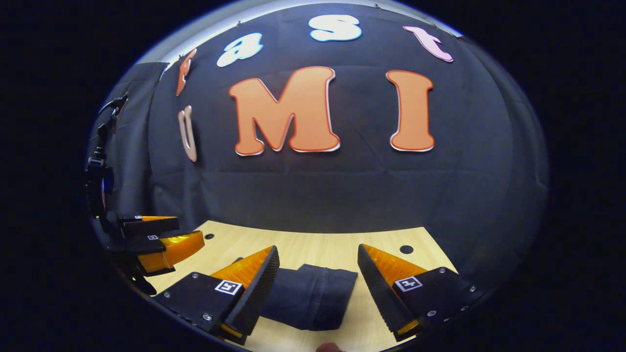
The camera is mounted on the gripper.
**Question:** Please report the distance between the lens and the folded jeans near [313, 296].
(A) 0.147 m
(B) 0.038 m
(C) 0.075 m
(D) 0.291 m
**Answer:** D

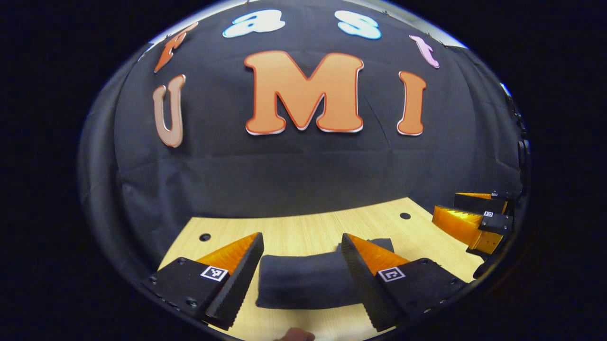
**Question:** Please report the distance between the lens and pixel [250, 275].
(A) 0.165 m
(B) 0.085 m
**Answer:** B

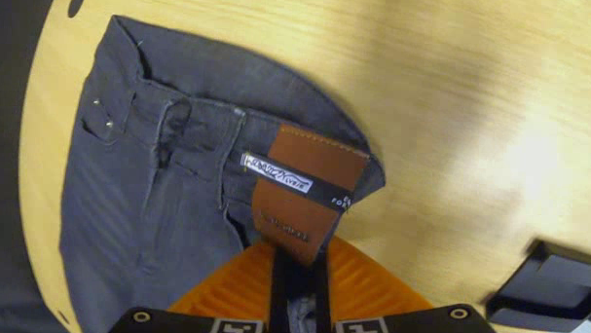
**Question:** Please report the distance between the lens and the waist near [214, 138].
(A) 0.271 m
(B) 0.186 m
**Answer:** B

